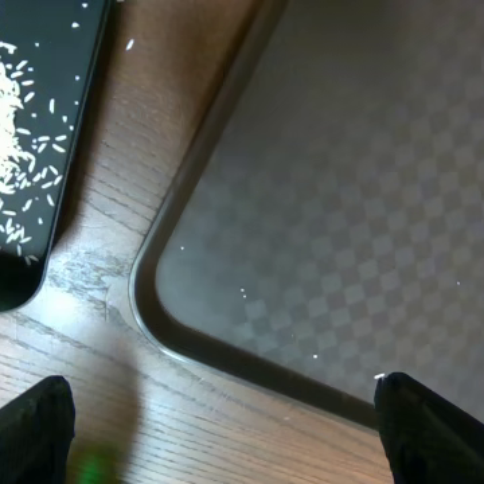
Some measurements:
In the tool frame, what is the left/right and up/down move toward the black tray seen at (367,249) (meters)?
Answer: 0.089 m to the right and 0.053 m down
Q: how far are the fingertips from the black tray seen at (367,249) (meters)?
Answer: 0.203 m
